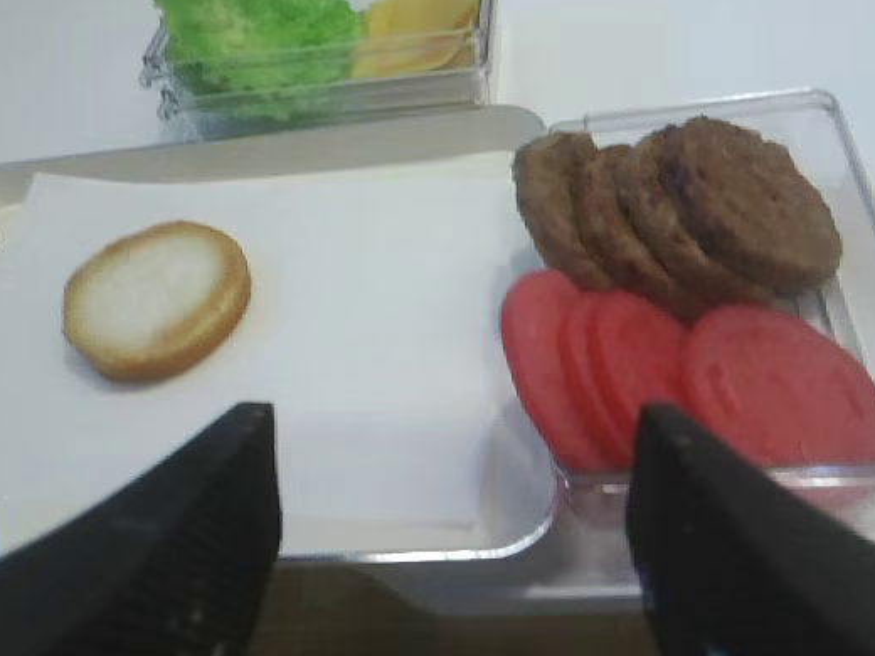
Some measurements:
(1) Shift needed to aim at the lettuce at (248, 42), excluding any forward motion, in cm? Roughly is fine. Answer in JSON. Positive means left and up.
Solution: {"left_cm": 12, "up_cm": 3}
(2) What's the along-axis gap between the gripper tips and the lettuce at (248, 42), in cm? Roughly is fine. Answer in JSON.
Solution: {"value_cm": 42}
